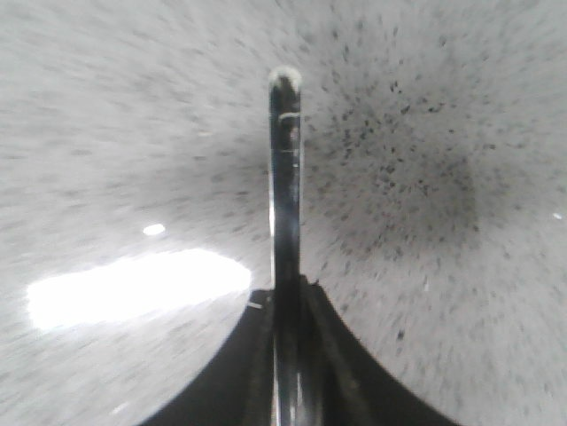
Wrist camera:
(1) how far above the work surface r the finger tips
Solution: Roughly 64 mm
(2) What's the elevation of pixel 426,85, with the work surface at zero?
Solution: Roughly 0 mm
